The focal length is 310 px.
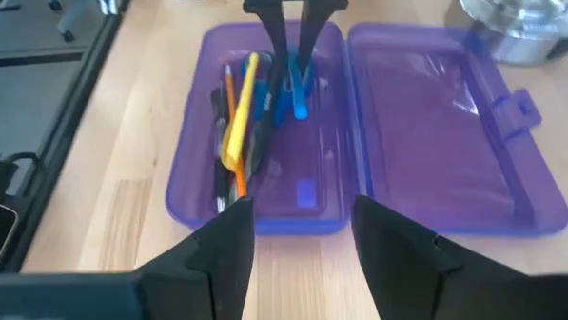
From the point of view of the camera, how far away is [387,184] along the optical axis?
0.252 metres

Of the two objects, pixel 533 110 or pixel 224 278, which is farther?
pixel 533 110

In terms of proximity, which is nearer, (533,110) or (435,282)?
(435,282)

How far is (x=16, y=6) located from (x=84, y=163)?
245.1 centimetres

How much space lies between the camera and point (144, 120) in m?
0.308

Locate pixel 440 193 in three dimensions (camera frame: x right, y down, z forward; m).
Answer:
(0.124, 0.027, 0.245)

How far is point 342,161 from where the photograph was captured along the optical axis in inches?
10.51

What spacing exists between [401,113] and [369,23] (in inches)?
4.27

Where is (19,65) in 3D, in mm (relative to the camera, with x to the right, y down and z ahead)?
(-1413, -506, 1608)

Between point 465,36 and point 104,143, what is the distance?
0.380m

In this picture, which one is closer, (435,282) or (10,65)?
(435,282)

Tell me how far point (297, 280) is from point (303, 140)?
0.121 m

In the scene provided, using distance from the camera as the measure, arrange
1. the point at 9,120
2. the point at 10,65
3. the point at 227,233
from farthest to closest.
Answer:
the point at 10,65, the point at 9,120, the point at 227,233

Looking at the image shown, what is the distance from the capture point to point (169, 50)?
36.6 cm

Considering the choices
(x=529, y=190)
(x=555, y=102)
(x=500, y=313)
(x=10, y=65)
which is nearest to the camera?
(x=500, y=313)

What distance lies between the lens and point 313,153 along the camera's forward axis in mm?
273

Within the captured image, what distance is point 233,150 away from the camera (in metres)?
0.256

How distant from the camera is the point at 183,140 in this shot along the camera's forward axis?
0.281 m

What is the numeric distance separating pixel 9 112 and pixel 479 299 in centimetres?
193.3

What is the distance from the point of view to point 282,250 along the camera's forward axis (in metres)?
0.231

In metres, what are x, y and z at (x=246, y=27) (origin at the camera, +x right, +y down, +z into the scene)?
(-0.040, -0.142, 0.329)

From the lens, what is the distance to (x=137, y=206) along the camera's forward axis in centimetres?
25.6

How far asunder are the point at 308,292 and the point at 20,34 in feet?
7.684
